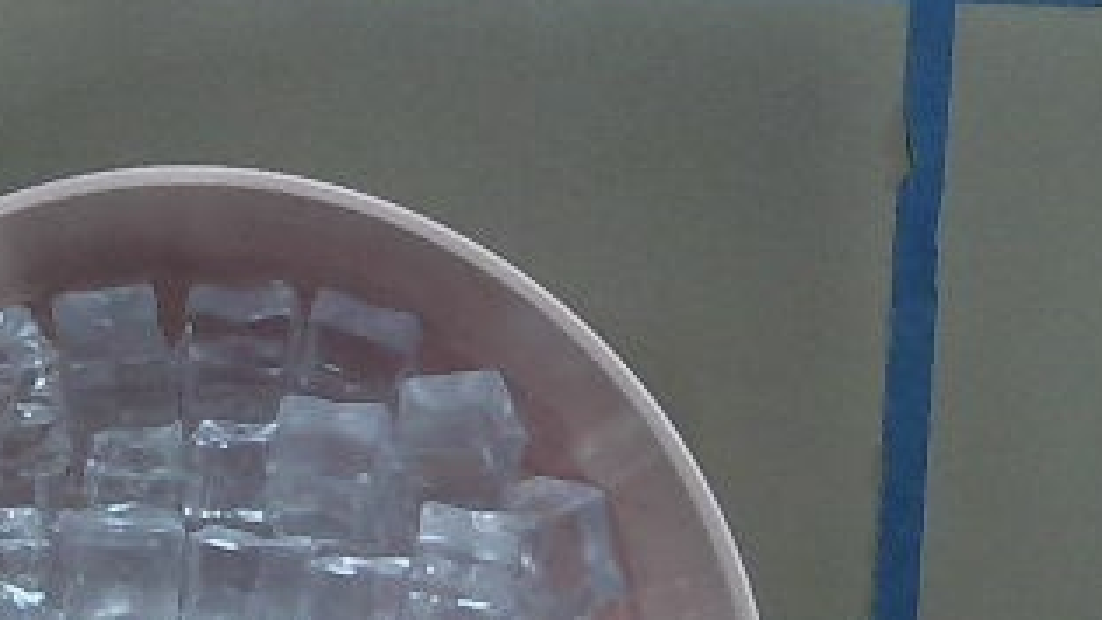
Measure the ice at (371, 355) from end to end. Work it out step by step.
Actual size ≈ 2.3 cm
Opposite edges: (305, 336), (412, 367)
Size in the image = √((412 − 305)² + (367 − 336)²) = 111 px
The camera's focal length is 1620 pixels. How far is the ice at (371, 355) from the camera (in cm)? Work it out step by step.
Distance = focal length × actual size / size in the image = 1620 × 2.3 / 111 = 33.6 cm
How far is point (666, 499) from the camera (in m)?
0.289
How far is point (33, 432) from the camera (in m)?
0.332
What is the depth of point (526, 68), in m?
0.375
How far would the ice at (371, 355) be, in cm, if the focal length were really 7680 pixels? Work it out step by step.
Distance = focal length × actual size / size in the image = 7680 × 2.3 / 111 = 159.1 cm
